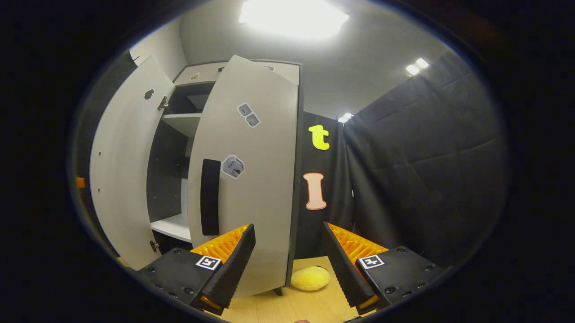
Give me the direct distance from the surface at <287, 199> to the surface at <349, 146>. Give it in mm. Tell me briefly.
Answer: Around 991 millimetres, point to point.
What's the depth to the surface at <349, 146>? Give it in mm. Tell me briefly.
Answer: 1150 millimetres, roughly.
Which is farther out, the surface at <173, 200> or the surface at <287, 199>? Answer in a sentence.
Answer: The surface at <173, 200> is the farther one.
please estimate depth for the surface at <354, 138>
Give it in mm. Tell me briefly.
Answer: Around 1092 millimetres.
